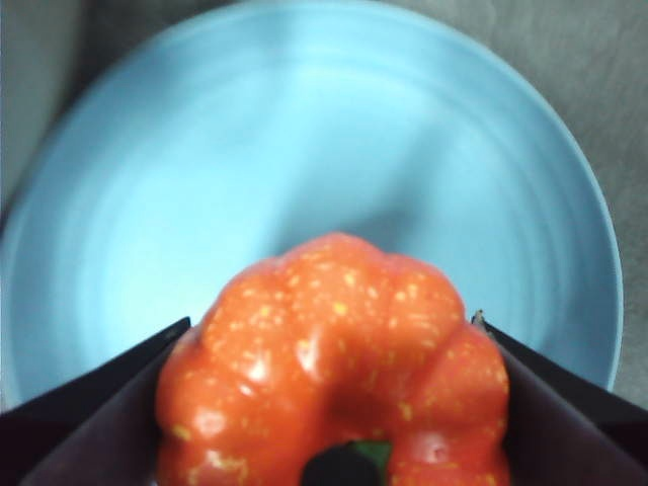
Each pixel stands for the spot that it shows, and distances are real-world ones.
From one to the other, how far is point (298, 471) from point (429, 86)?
0.446ft

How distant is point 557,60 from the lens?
0.596 ft

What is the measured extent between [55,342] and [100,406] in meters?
0.094

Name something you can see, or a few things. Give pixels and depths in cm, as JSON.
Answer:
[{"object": "plate", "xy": [305, 133], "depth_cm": 17.7}, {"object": "pumpkin", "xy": [334, 366], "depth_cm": 8.2}]

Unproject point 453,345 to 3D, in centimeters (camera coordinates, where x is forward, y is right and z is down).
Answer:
(9.1, 2.4, 2.1)

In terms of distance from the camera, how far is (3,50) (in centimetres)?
11.2

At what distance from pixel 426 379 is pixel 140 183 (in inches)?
5.22

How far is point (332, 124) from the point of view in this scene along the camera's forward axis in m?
0.177

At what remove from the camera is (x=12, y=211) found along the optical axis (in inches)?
5.92

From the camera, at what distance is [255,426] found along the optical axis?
79 millimetres

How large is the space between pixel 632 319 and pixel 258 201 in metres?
0.151

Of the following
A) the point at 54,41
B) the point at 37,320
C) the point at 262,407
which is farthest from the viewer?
the point at 37,320

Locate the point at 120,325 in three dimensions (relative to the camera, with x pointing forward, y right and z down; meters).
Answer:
(0.171, -0.079, 0.031)

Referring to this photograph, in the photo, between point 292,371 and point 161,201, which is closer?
point 292,371

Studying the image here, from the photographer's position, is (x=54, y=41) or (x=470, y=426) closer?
(x=470, y=426)

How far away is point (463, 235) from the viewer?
0.575 feet

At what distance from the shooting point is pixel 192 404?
0.266 feet

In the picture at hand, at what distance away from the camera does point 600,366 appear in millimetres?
153
